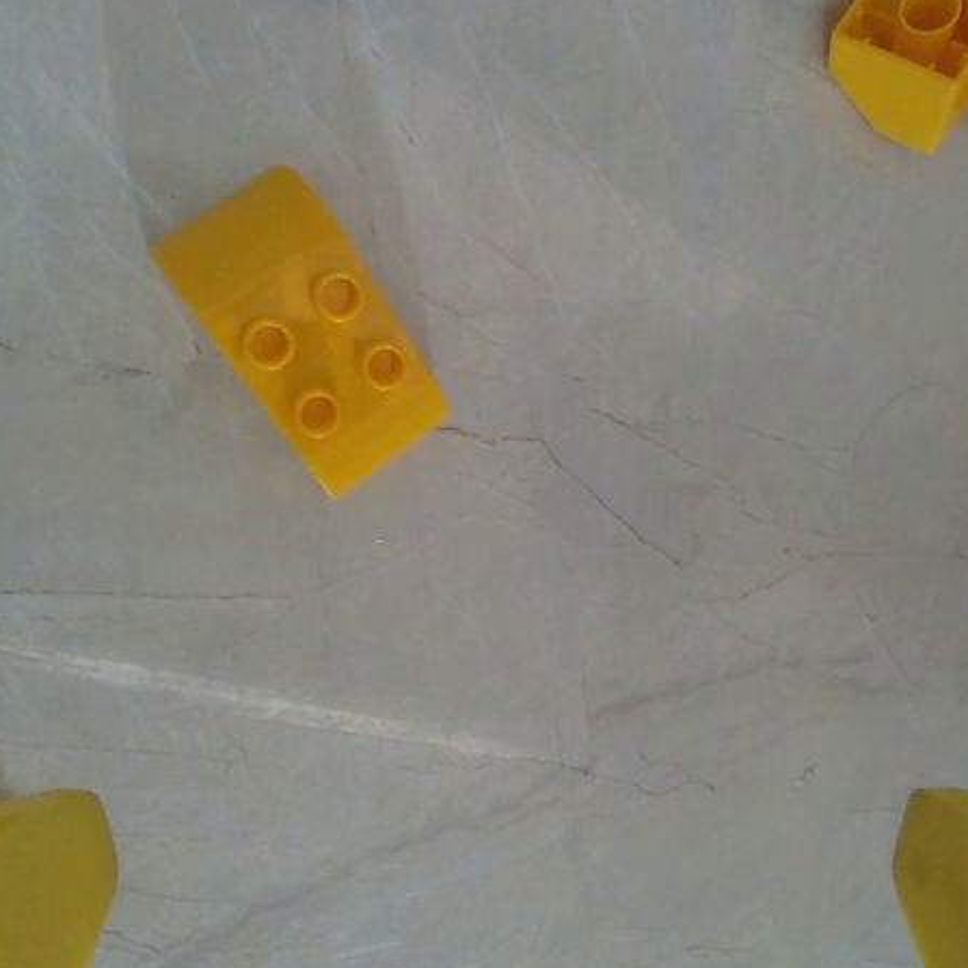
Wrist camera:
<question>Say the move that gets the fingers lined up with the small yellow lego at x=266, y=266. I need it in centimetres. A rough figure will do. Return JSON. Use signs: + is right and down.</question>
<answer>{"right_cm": -4, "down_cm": -4}</answer>
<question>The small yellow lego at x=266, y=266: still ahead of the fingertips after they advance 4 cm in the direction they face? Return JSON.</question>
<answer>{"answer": true}</answer>
